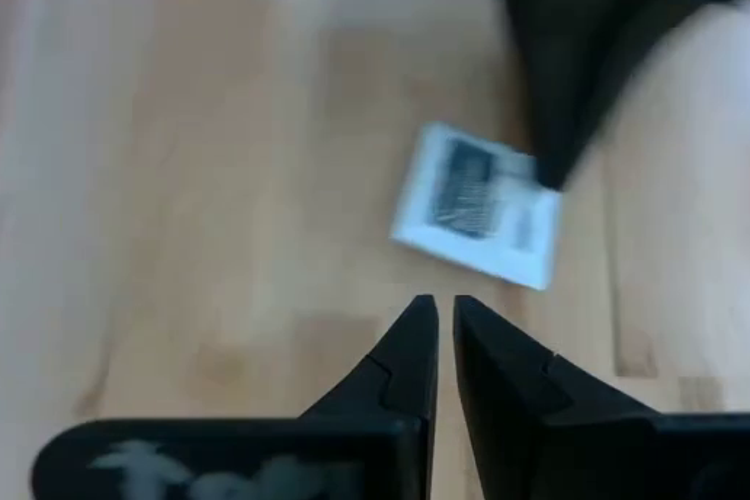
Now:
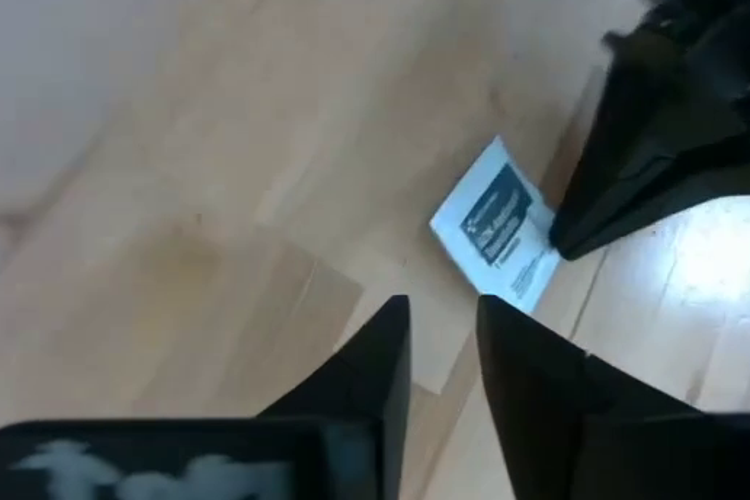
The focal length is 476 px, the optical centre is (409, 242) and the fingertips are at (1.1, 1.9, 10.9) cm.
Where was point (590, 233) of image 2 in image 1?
[567, 150]
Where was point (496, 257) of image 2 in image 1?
[484, 228]
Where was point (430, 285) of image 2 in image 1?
[435, 284]
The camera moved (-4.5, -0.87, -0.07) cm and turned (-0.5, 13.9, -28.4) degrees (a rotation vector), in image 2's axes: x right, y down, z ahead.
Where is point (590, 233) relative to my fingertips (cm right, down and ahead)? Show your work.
In image 1: (567, 150)
Lens distortion: small
Without the rotation = (567, 150) rotated by (0.5, -13.9, 28.4) degrees = (474, 206)
Shift in x = 474 − 590 = -116 px
Pixels from centre = 474 − 409 = 65 px
Depth = (focal length × move right − pixels from centre × move ahead) ÷ shift = (476 × (-4.5) − 65 × (-0.07)) ÷ (-116) = (-2142 − (-4.55)) ÷ (-116) = -2137.45 ÷ (-116) = 18.4 cm
Right of the camera = (x − centre x) × depth ÷ focal length = (590 − 409) × 18.4 ÷ 476 = 7.0 cm
Down from the camera = (y − centre y) × depth ÷ focal length = (233 − 242) × 18.4 ÷ 476 = -0.3 cm
Offset = (right, down, depth) − fingertips = (7.0, -0.3, 18.4) − (1.1, 1.9, 10.9) = (5.9, -2.2, 7.5) cm
Would the fingertips close on that exact spot? no
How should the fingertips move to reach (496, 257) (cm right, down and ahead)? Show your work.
In image 1: (484, 228)
Lens distortion: small
Without the rotation = (484, 228) rotated by (0.5, -13.9, 28.4) degrees = (371, 233)
Shift in x = 371 − 496 = -125 px
Pixels from centre = 371 − 409 = -38 px
Depth = (focal length × move right − pixels from centre × move ahead) ÷ shift = (476 × (-4.5) − (-38) × (-0.07)) ÷ (-125) = (-2142 − 2.66) ÷ (-125) = -2144.66 ÷ (-125) = 17.2 cm
Right of the camera = (x − centre x) × depth ÷ focal length = (496 − 409) × 17.2 ÷ 476 = 3.1 cm
Down from the camera = (y − centre y) × depth ÷ focal length = (257 − 242) × 17.2 ÷ 476 = 0.5 cm
Offset = (right, down, depth) − fingertips = (3.1, 0.5, 17.2) − (1.1, 1.9, 10.9) = (2.0, -1.4, 6.3) cm
Would the fingertips close on that exact spot? no
